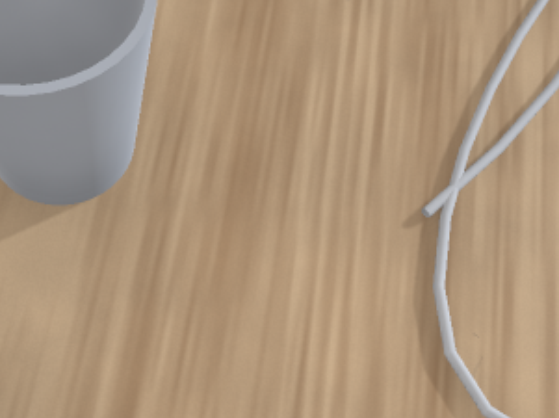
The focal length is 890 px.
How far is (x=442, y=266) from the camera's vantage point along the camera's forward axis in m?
0.305

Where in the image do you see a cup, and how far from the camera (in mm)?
(26,23), 291 mm

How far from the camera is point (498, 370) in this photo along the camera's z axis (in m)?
0.296

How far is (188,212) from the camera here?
30.9 cm

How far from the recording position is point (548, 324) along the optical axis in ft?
1.000

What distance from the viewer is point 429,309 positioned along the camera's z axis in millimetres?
303

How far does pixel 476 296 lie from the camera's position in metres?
0.306

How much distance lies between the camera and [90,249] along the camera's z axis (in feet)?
0.985
